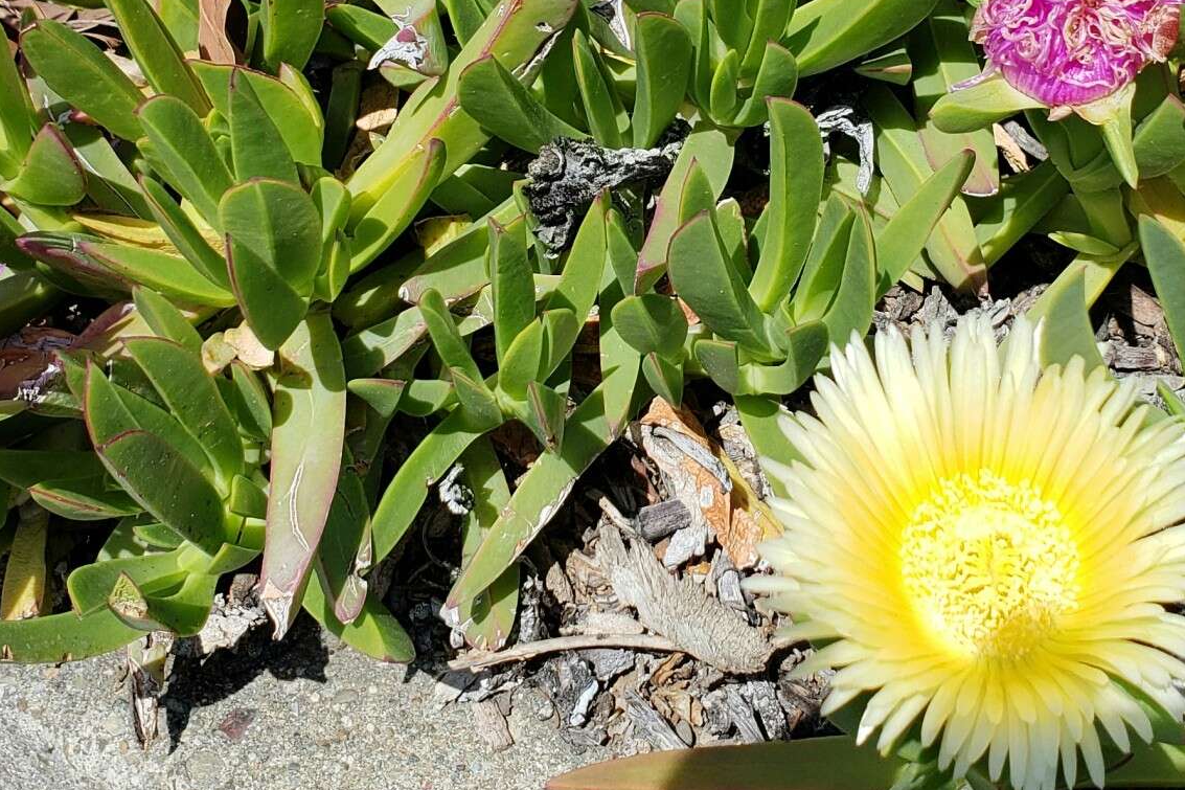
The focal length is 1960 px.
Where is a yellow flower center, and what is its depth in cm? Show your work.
Location: (990, 564)
Endpoints: (940, 484), (1039, 645)
Span in pixels = sqrt((1039 - 940)^2 + (645 - 484)^2) = 189 px
Actual span: about 3.3 cm
Distance from the camera = focal length * actual span / span in pixels = 1960 * 3.3 / 189 = 34.2 cm
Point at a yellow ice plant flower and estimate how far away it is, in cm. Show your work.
Location: (996, 555)
Endpoints: (840, 354), (1142, 736)
Span in pixels = sqrt((1142 - 840)^2 + (736 - 354)^2) = 487 px
Actual span: about 8.3 cm
Distance from the camera = focal length * actual span / span in pixels = 1960 * 8.3 / 487 = 33.4 cm
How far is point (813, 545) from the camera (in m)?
0.321
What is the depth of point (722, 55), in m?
0.461
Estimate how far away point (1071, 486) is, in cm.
34.2
